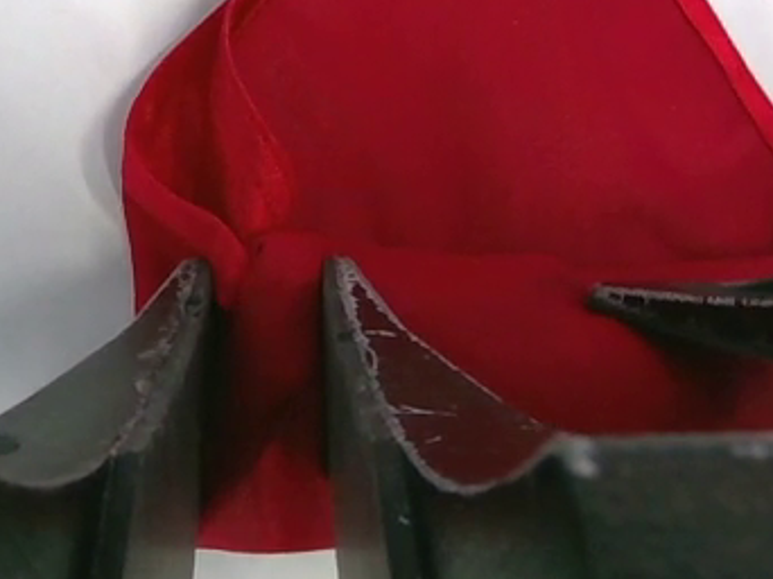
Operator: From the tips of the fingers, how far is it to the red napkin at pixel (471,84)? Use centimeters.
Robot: 6.9
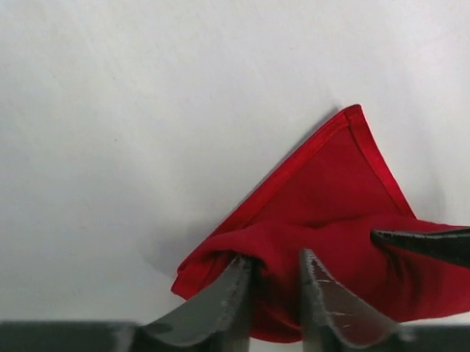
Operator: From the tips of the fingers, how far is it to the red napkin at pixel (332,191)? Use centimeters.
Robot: 6.4
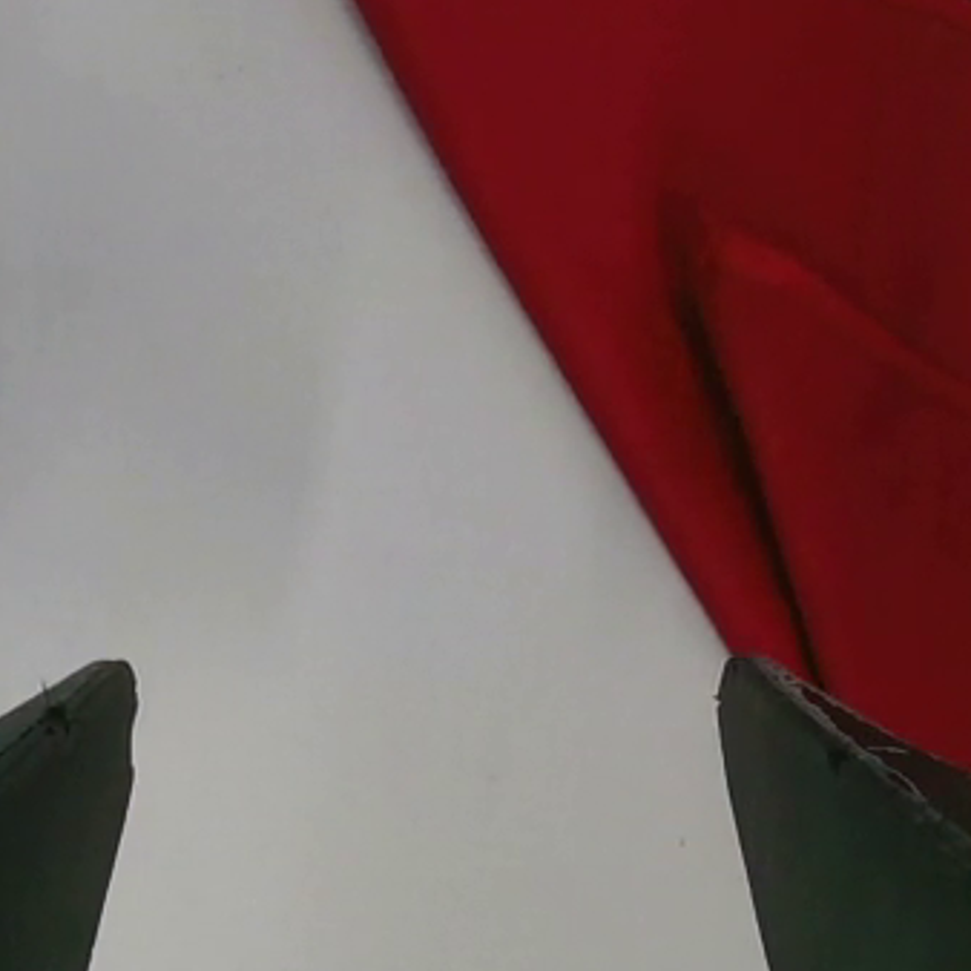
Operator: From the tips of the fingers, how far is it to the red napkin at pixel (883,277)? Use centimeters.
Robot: 25.9
